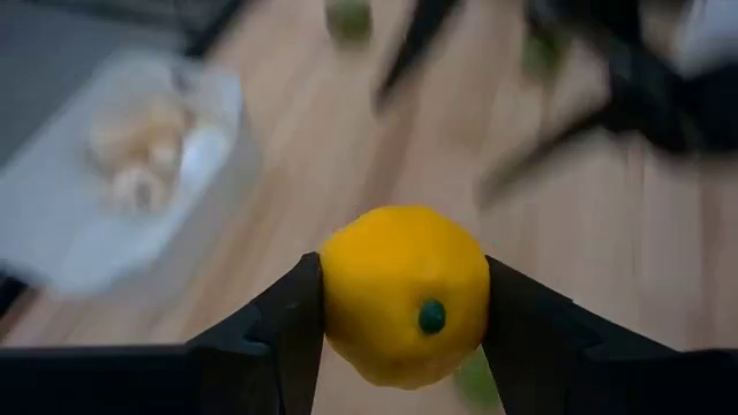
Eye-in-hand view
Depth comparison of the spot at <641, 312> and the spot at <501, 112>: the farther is the spot at <501, 112>.
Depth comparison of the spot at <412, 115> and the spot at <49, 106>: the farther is the spot at <49, 106>.
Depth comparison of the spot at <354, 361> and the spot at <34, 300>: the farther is the spot at <34, 300>.
